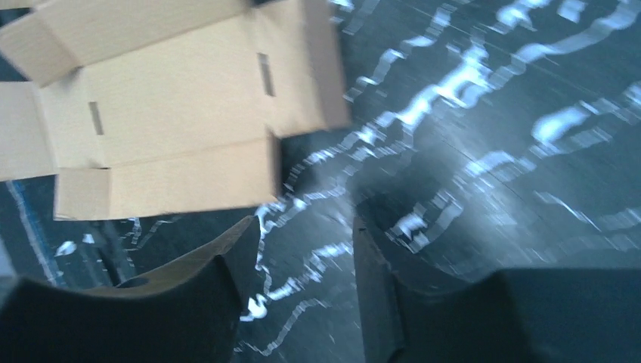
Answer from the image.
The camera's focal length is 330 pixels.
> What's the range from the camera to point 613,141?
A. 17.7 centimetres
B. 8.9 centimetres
A
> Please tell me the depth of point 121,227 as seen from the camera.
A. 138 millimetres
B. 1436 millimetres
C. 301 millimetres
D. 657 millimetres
C
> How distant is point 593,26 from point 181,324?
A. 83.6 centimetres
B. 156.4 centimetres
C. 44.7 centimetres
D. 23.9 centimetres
D
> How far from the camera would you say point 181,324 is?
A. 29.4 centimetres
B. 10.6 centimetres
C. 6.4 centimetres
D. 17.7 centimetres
C
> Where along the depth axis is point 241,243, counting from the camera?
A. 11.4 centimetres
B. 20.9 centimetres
A
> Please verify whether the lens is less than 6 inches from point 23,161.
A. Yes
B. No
B
